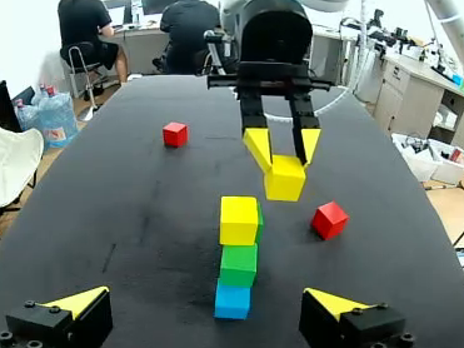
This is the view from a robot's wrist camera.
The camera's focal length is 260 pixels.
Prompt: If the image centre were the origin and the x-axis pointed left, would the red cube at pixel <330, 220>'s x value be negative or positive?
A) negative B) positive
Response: A

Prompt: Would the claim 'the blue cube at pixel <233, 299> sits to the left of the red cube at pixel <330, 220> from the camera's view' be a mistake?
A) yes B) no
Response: B

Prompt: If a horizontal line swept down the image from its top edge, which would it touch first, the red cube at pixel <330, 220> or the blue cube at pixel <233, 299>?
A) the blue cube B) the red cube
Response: B

